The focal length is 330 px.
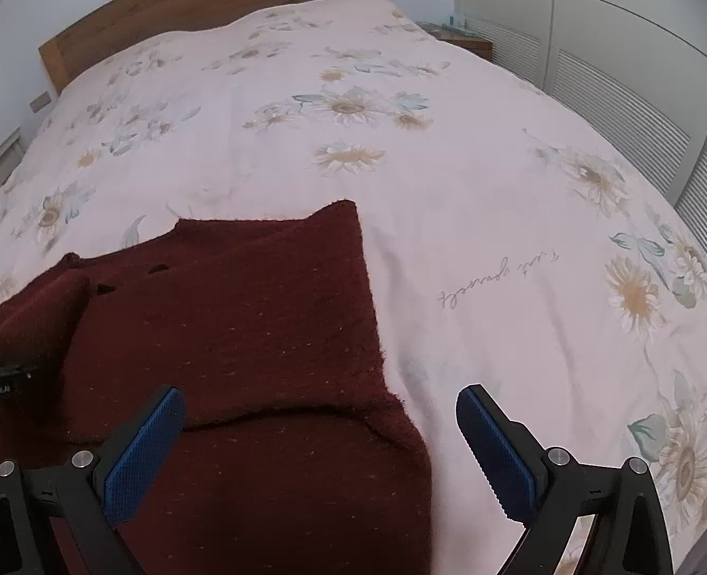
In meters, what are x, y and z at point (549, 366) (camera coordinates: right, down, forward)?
(0.144, 0.056, 0.201)

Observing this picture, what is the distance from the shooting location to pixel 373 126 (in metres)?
0.39

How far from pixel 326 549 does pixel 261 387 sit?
0.11 meters

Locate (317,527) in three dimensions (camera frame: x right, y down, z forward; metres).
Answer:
(-0.017, 0.136, 0.147)

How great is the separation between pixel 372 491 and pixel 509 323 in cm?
15.1

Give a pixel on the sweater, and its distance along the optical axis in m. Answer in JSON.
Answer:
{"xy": [235, 353], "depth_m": 0.214}

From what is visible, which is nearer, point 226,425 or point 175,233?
point 226,425

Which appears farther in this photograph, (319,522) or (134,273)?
(134,273)

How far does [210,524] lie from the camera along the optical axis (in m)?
0.15

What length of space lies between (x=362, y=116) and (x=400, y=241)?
0.809 ft

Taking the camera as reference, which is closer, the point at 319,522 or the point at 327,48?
the point at 319,522

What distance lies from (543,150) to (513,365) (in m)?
0.32

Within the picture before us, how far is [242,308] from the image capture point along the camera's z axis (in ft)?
0.77

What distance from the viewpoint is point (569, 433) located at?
171 millimetres

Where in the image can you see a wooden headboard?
(204, 0)

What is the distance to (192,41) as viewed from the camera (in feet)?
2.80

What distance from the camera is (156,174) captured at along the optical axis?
0.38 m

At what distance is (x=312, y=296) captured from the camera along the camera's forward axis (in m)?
0.23

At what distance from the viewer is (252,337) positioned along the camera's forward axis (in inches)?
8.66
